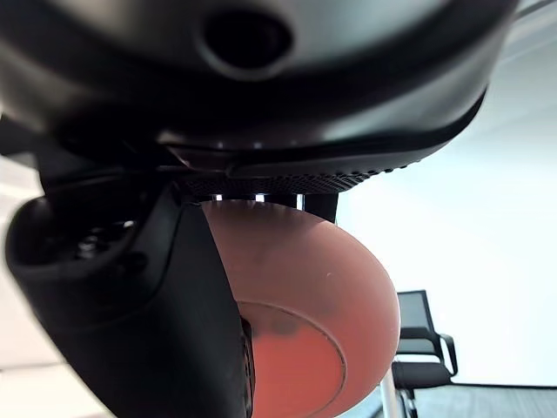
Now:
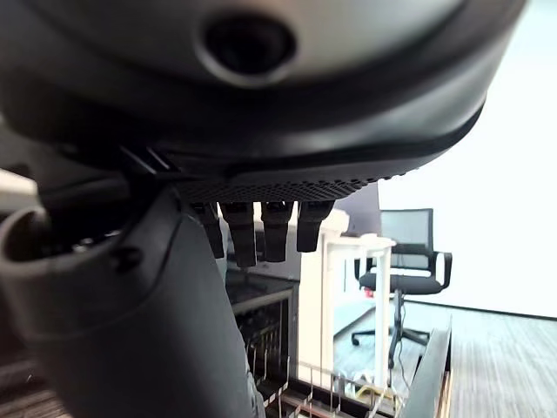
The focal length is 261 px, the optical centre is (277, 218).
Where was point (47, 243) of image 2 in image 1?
on the gripper
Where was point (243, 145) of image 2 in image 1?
on the gripper
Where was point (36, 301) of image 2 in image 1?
on the gripper
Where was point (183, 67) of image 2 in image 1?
on the gripper
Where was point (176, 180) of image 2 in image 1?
on the gripper
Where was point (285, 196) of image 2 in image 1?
on the gripper
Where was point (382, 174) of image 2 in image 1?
on the gripper
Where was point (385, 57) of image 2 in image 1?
on the gripper
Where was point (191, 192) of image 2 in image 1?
on the gripper
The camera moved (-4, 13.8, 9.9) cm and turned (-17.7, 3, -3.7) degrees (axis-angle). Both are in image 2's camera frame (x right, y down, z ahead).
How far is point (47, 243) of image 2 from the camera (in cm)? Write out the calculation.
Same point in image 1: it moves with the camera, so can't triangulate
Depth ≈ 5.5 cm
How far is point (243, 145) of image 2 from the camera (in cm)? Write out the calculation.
Same point in image 1: it moves with the camera, so can't triangulate
Depth ≈ 5.8 cm
